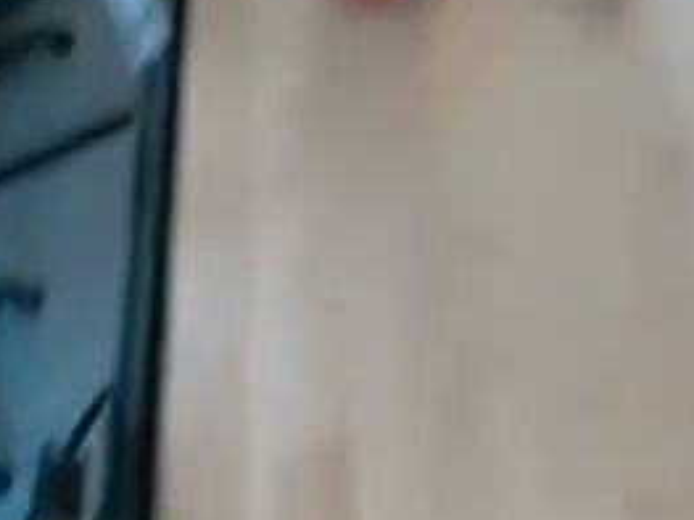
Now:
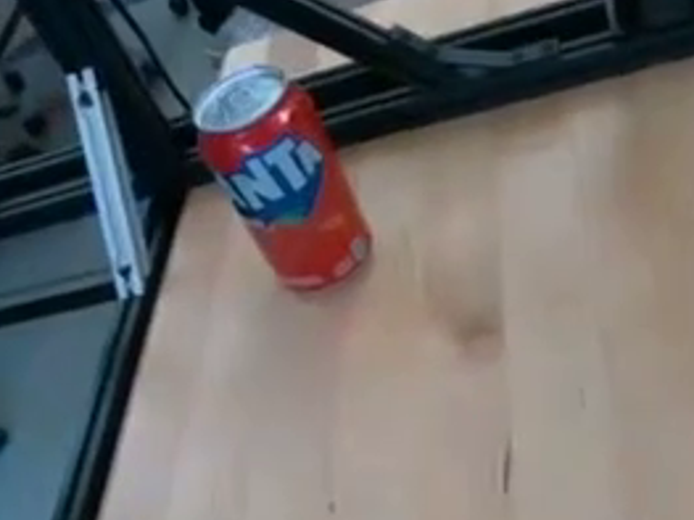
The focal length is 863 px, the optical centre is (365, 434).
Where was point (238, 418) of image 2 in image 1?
[315, 169]
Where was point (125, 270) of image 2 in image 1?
[140, 24]
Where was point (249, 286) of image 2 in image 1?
[296, 12]
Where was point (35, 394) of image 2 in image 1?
[63, 246]
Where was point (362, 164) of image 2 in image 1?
out of view
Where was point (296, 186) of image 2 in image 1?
out of view
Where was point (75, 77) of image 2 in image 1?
out of view
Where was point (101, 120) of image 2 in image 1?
out of view
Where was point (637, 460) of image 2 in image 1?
out of view
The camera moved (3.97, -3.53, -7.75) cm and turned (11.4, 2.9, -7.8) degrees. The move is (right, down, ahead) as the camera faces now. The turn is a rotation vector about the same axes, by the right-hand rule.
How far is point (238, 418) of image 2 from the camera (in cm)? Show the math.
In image 1: (315, 169)
Lens distortion: small
Without the rotation = (315, 169) rotated by (-11.4, -2.9, 7.8) degrees = (298, 340)
Disparity in y = 340 - 418 = -78 px
Pixels from centre = 340 - 434 = -94 px
Depth = (focal length * move down - pixels from centre * move ahead) / disparity = (863 * (-3.53) - (-94) * (-7.75)) / (-78) = (-3046.39 - 728.5) / (-78) = -3774.89 / (-78) = 48.4 cm
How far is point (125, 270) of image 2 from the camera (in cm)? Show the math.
In image 1: (140, 24)
Lens distortion: small
Without the rotation = (140, 24) rotated by (-11.4, -2.9, 7.8) degrees = (154, 187)
Disparity in y = 187 - 270 = -83 px
Pixels from centre = 187 - 434 = -247 px
Depth = (focal length * move down - pixels from centre * move ahead) / disparity = (863 * (-3.53) - (-247) * (-7.75)) / (-83) = (-3046.39 - 1914.25) / (-83) = -4960.64 / (-83) = 59.8 cm
